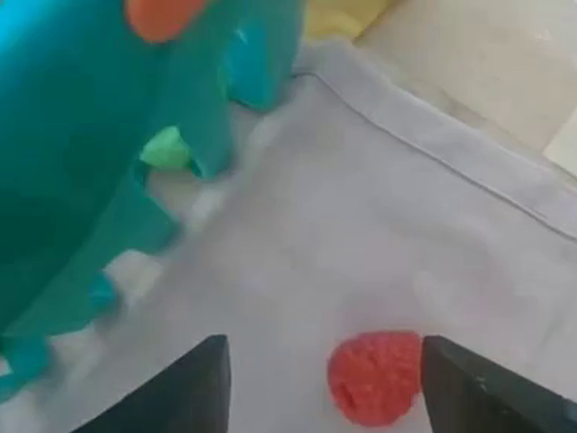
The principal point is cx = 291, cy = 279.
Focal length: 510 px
camera frame (x right, y down, z forward): where is the small red bumpy toy raspberry relative to the fingertip point, in cm?
(1.3, 0.9, 3.0)
